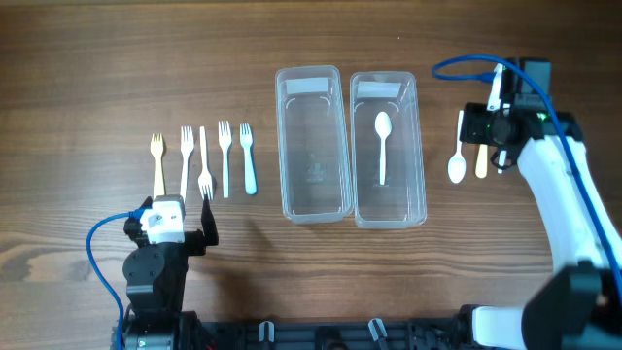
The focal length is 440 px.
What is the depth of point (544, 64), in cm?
60.1
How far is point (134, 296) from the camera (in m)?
0.578
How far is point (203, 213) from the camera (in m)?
0.737
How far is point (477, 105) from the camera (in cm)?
73.6
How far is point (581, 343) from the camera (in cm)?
43.8
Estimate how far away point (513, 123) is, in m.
0.569
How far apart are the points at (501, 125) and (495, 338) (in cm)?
29.5
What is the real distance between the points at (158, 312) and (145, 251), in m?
0.091
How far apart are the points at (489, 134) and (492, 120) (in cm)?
2.3
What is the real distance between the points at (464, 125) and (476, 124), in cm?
2.6
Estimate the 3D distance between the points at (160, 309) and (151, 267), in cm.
6.7
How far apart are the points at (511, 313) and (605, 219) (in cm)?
18.0
